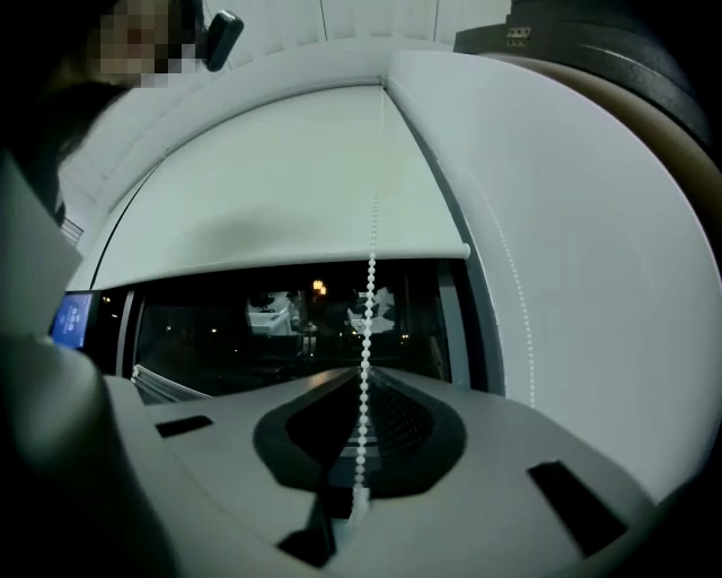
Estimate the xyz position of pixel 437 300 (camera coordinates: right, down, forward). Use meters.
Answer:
(0.116, 0.022, 0.248)

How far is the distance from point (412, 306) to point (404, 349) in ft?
0.211

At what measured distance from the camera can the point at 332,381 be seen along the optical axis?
0.271ft

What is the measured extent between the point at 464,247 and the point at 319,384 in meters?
0.262

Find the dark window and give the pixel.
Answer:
(271, 326)

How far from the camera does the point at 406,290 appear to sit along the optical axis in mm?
257

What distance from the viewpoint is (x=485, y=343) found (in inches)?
7.52

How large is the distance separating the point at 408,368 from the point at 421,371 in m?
0.019

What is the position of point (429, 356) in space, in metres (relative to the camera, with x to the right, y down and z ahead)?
(0.097, 0.100, 0.224)

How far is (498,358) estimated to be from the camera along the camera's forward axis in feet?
0.595

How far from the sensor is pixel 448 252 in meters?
0.238

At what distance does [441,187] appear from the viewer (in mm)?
298

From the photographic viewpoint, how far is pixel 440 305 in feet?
0.801

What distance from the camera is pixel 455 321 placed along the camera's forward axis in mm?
230
